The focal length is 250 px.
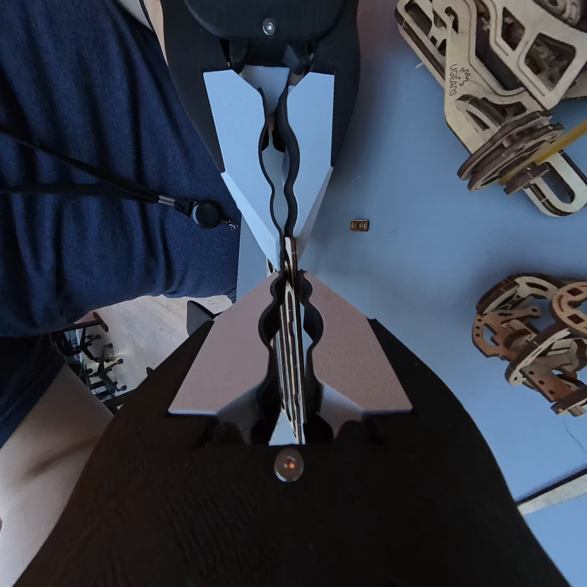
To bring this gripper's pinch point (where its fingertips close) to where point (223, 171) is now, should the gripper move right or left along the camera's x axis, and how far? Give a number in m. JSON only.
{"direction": "left", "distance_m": 0.034}

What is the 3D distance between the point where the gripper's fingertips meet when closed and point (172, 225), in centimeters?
20.8

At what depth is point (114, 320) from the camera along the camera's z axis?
286.6 cm

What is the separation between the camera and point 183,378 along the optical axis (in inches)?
2.86

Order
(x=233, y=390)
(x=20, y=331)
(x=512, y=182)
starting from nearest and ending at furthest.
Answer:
1. (x=233, y=390)
2. (x=512, y=182)
3. (x=20, y=331)

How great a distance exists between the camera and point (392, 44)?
144mm

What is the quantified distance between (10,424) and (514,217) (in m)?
0.41

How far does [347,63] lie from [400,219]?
86 mm

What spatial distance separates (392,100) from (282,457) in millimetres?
189

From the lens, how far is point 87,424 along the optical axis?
0.25m

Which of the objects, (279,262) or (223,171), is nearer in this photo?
(223,171)

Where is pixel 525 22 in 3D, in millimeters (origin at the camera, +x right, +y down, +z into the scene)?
(70, -82, 74)

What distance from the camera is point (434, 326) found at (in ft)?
0.50

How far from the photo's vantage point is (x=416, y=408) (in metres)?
0.07

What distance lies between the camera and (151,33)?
0.25m

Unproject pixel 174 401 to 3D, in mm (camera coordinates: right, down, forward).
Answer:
(-32, 29, 66)

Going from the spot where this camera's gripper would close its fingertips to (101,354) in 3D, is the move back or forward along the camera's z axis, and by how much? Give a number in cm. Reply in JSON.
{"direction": "forward", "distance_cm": 292.7}

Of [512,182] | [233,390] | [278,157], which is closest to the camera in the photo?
[233,390]

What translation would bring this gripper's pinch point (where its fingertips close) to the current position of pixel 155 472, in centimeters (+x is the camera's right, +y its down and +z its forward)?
(-2.6, 4.9, -10.4)

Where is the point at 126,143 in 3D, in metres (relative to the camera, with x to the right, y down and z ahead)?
(-0.165, -0.148, 0.242)

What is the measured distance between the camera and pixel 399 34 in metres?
0.14

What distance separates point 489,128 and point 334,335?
0.10 meters

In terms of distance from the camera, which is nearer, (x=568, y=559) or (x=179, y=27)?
(x=179, y=27)

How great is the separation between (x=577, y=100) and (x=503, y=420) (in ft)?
0.51

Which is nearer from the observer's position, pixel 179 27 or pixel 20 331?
pixel 179 27

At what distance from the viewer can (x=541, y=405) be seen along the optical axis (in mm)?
126

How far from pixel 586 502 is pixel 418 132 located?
20.9 cm
